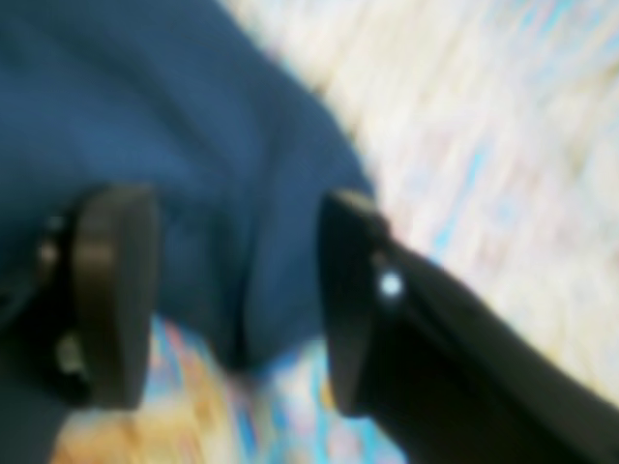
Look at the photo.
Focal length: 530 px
1. Find the depth of pixel column 594, row 230.
10.0 in
2. How far back from the lens is pixel column 389, row 166?
10.4 in
3. Which is nearer in depth, pixel column 597, row 340 or pixel column 384, row 99?
pixel column 597, row 340
4. Please report the distance between the lens and pixel column 513, row 291.
9.6 in
5. Tell me the distance between the camera and pixel column 425, row 383.
3.2 in
6. How long would a straight line from pixel column 384, row 99 to pixel column 389, row 166 be?
1.5 in
7. Give me the direct distance from pixel column 425, row 383 to pixel column 594, row 230.
8.0 in
8. Could you estimate how far pixel column 596, row 49 is from the camera?
11.3 in
